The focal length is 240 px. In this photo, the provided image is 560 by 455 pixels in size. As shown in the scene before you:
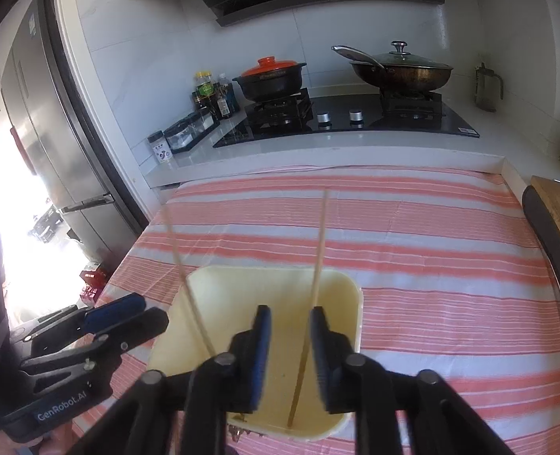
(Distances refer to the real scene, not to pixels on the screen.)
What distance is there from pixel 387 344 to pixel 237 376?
0.755 ft

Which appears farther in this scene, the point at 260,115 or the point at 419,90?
the point at 260,115

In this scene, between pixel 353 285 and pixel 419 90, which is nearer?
pixel 353 285

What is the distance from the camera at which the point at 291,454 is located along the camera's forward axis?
0.549 feet

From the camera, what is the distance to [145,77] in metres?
0.66

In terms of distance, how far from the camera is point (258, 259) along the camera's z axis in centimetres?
38.7

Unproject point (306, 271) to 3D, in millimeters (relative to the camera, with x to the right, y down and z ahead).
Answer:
(22, 36, 197)

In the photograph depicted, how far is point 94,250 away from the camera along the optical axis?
49.79 inches

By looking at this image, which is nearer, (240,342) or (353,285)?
(240,342)

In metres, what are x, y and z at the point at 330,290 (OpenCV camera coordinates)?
(0.040, 0.050, 0.186)

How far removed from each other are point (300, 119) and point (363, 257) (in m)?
0.52

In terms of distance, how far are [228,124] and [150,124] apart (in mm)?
305

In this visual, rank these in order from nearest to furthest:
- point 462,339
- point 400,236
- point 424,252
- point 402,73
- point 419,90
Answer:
point 462,339 → point 424,252 → point 400,236 → point 402,73 → point 419,90

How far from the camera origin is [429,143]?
17.65 inches

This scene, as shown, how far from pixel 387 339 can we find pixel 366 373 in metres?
0.21

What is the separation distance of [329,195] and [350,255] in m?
0.16

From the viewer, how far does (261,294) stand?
0.22 metres

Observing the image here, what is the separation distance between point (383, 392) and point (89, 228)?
1.48m

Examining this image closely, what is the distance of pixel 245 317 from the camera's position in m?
0.22

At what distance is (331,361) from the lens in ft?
0.24

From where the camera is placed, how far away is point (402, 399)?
2.24 inches

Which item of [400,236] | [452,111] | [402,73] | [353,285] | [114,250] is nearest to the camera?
[353,285]

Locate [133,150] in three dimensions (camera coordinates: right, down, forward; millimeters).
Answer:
(-483, -263, 671)
